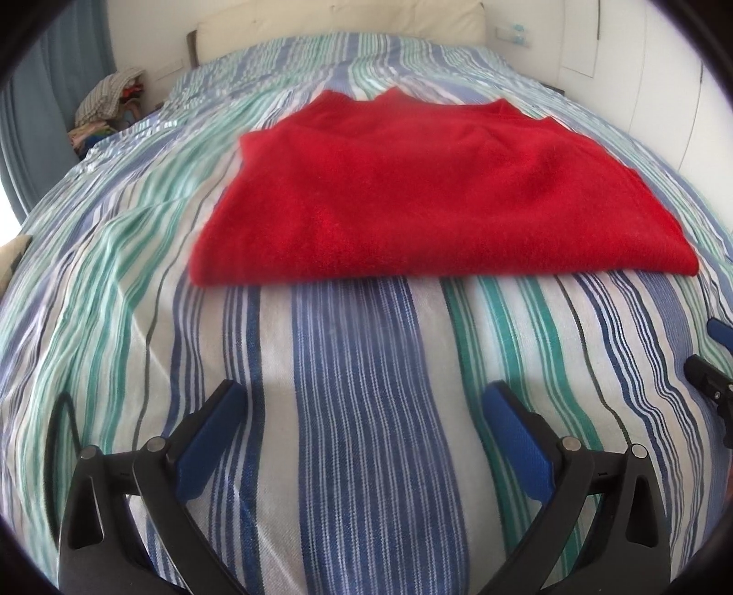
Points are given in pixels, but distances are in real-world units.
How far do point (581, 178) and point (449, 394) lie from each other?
0.586ft

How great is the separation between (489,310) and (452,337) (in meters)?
0.021

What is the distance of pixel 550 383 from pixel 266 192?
0.160 meters

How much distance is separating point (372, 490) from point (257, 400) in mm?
51

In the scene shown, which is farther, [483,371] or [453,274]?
[453,274]

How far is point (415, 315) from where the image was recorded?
110 mm

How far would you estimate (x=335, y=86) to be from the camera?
16.63 inches

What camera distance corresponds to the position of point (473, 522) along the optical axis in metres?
0.064

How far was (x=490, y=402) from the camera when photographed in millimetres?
85

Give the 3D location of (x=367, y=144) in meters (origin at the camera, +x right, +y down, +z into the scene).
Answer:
(0.002, -0.104, 0.163)

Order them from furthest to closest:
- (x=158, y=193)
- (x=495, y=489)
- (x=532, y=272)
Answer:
(x=158, y=193) → (x=532, y=272) → (x=495, y=489)

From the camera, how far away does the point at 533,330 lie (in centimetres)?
10.1

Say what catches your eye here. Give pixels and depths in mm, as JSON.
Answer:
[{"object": "red knit garment", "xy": [426, 192], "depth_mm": 137}, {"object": "bed", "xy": [358, 375], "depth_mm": 96}]

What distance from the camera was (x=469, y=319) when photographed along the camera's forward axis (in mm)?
107

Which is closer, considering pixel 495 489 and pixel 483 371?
pixel 495 489

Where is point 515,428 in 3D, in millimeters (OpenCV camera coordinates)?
(46, 37, 70)

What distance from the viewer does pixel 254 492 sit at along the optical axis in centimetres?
7.2

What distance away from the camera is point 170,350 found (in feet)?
0.319
